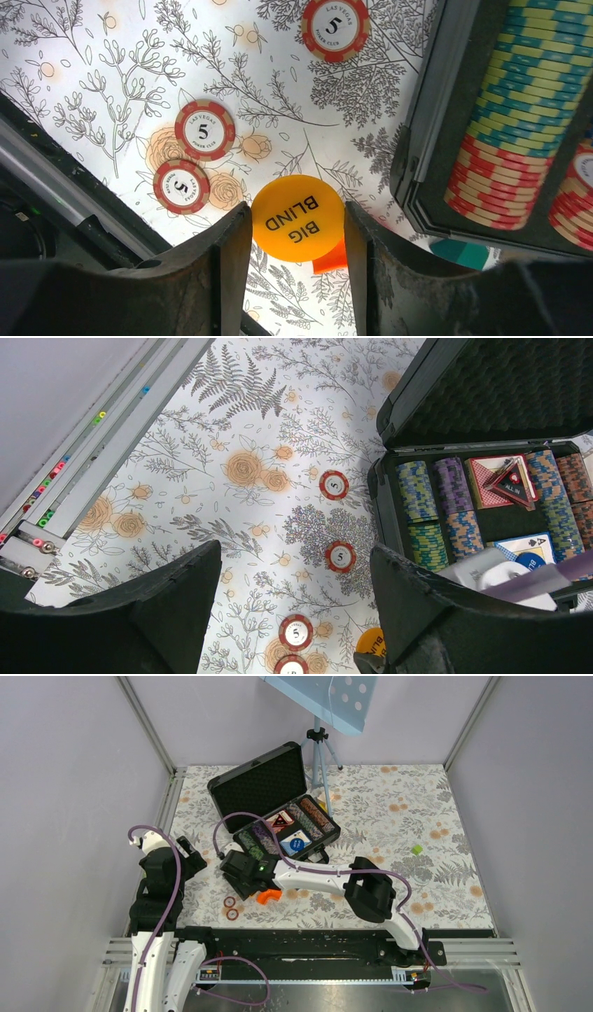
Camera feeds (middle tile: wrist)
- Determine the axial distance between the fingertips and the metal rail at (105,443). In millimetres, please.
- 209 millimetres
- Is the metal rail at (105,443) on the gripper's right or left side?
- Left
